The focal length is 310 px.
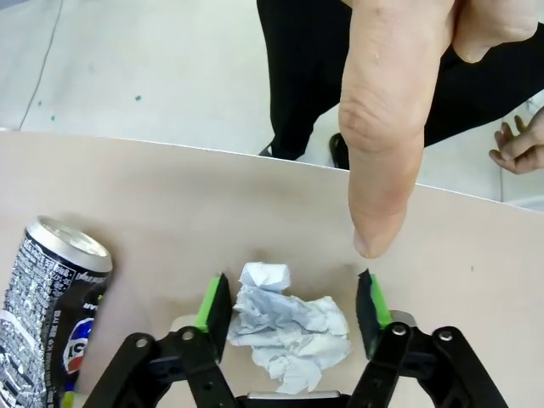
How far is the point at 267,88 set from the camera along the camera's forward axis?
1.117 meters

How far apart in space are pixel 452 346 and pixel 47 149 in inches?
9.40

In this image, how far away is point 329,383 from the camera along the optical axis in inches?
6.10

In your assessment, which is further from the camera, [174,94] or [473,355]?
[174,94]

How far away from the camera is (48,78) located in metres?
1.070

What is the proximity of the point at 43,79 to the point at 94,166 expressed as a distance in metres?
1.468

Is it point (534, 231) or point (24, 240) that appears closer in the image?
point (24, 240)

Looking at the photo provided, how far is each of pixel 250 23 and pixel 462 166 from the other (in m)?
1.089

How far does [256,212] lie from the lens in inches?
6.46

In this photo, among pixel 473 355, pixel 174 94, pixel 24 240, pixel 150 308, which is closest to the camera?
pixel 473 355

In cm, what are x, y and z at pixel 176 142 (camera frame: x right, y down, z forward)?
(-36.2, -24.2, 106.8)

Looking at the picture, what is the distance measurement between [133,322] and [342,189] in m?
0.140

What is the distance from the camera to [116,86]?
1.084 m

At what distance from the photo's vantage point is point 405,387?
157 mm

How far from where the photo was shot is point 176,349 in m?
0.092

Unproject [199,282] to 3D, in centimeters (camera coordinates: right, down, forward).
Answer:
(-4.1, 4.0, 15.8)

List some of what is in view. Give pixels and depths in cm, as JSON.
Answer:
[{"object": "grey floor", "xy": [153, 68], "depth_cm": 110.1}]

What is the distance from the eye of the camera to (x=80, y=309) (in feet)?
0.413
